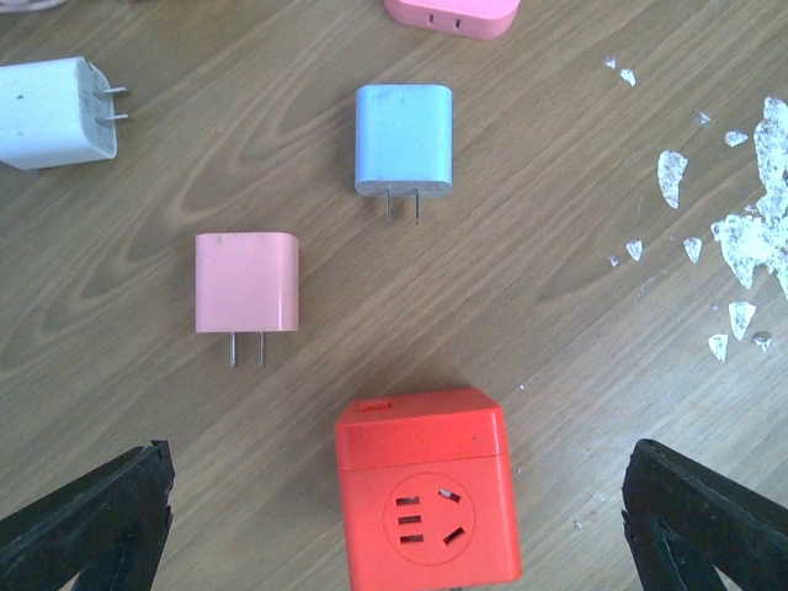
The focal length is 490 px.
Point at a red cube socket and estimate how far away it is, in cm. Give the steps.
Pixel: (422, 458)
Endpoints: (342, 501), (511, 481)
Size in the image = sqrt((511 - 342)^2 + (501 - 481)^2) = 170 px
Physical size ≈ 5.7 cm
Distance = focal length * physical size / size in the image = 490 * 5.7 / 170 = 16.4 cm
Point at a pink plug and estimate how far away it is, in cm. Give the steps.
Pixel: (248, 271)
Endpoints: (196, 299), (297, 299)
Size in the image = 297 - 196 = 101 px
Physical size ≈ 4.2 cm
Distance = focal length * physical size / size in the image = 490 * 4.2 / 101 = 20.4 cm
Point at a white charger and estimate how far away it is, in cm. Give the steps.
Pixel: (58, 117)
Endpoints: (56, 60), (66, 164)
Size in the image = sqrt((66 - 56)^2 + (164 - 60)^2) = 104 px
Physical size ≈ 4.4 cm
Distance = focal length * physical size / size in the image = 490 * 4.4 / 104 = 20.7 cm
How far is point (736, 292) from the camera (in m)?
0.223
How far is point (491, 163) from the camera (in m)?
0.229
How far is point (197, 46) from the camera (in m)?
0.235
